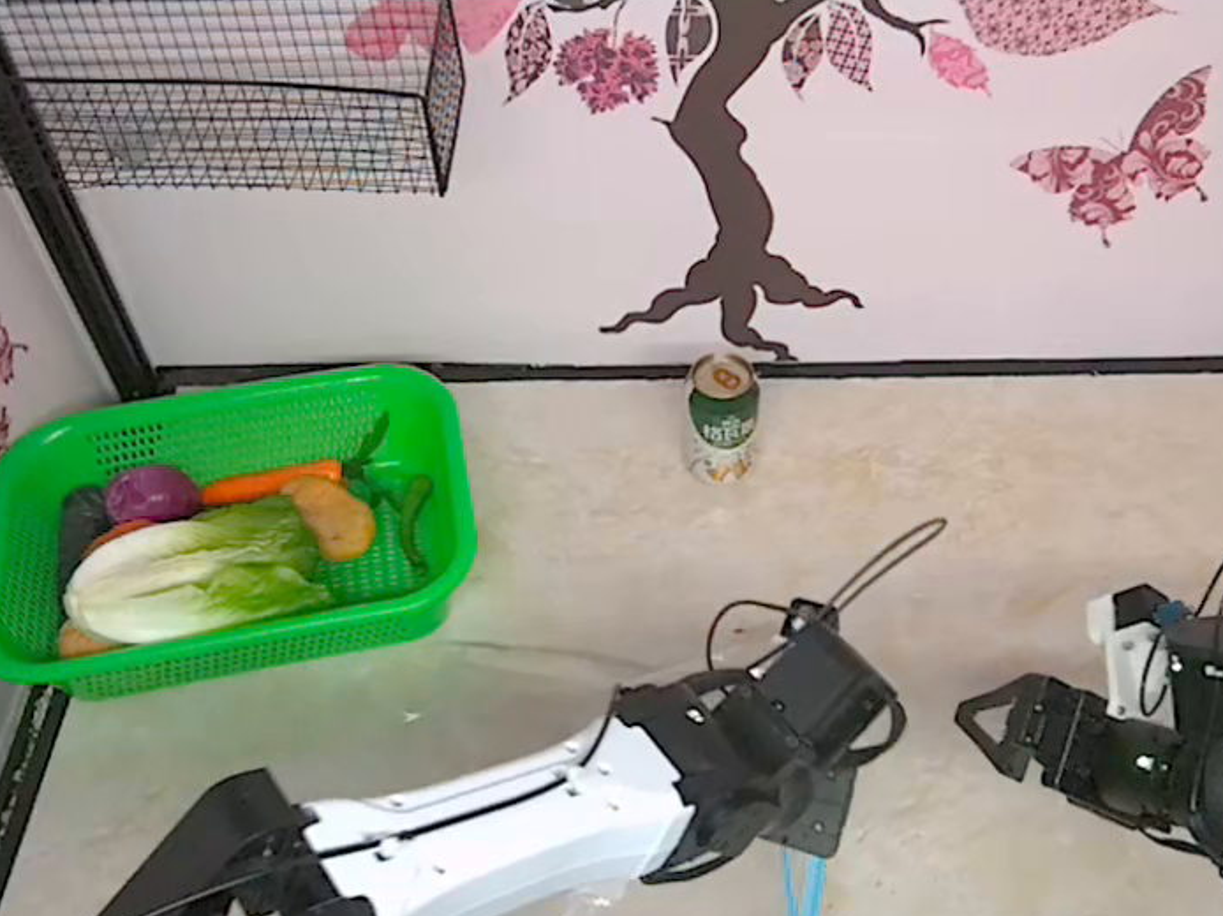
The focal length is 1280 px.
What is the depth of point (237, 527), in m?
0.995
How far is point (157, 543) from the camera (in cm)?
97.1
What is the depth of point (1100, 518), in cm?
113.1
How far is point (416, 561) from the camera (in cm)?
109.5
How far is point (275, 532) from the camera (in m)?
1.006
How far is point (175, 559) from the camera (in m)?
0.963
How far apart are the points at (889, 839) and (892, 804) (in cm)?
3.1
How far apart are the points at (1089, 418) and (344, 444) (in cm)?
68.9
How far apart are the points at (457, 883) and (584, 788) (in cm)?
8.0
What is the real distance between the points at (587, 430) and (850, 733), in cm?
58.1
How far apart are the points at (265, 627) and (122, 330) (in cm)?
41.2
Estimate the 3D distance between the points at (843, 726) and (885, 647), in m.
0.373
